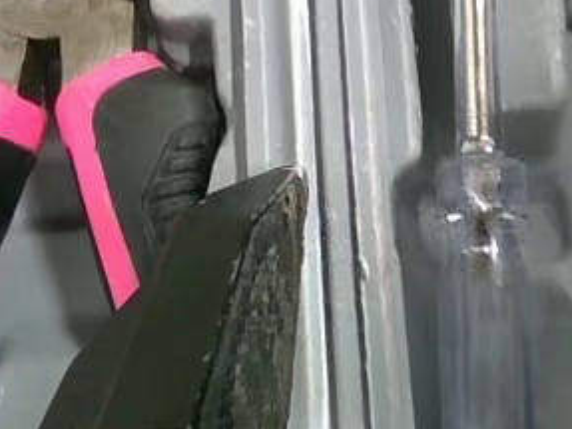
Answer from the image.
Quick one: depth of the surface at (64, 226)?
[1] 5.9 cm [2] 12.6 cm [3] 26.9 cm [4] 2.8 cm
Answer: [2]
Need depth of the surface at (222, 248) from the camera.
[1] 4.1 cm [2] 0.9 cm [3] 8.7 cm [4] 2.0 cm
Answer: [3]
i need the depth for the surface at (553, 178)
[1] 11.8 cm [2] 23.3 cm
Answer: [1]
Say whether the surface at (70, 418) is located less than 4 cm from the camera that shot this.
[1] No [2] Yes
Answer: [1]
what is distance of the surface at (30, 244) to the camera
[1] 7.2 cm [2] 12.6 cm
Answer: [2]
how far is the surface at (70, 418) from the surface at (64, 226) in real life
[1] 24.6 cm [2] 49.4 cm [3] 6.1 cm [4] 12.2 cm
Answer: [3]
